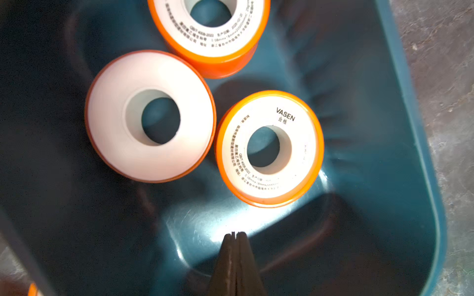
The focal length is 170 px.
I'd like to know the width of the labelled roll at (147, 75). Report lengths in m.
Probably around 0.070m.
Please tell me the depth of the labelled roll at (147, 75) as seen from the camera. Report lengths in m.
Maybe 0.092m.
